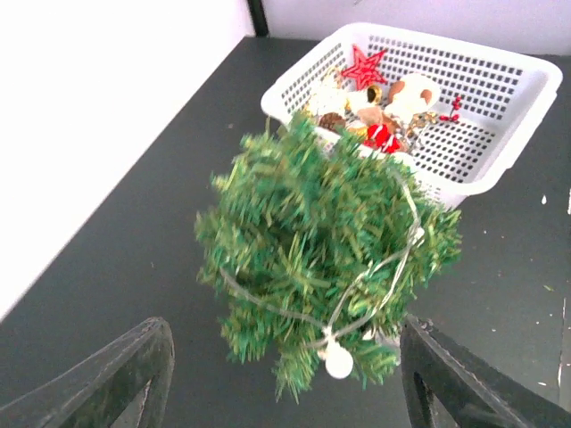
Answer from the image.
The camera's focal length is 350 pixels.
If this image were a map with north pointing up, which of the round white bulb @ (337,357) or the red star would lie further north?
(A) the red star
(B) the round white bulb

A

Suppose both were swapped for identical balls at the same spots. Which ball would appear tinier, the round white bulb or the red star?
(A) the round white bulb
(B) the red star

B

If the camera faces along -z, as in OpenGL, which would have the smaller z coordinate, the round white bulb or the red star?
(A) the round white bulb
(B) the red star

B

